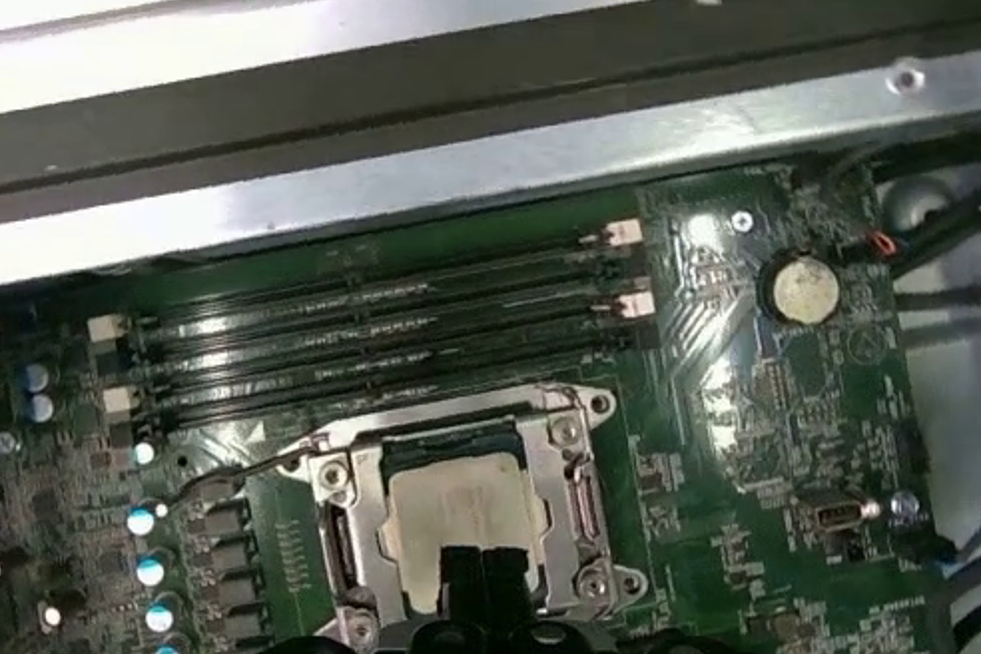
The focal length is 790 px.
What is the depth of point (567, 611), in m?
0.235
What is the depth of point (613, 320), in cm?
23.3
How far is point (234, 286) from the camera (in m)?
0.234
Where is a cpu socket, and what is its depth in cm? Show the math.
Position in the image: (489, 469)
Edges: (323, 543), (598, 495)
Apparent size = sqrt((598 - 323)^2 + (543 - 495)^2) = 279 px
Actual size: about 8.2 cm
Depth = focal length * actual size / apparent size = 790 * 8.2 / 279 = 23.2 cm
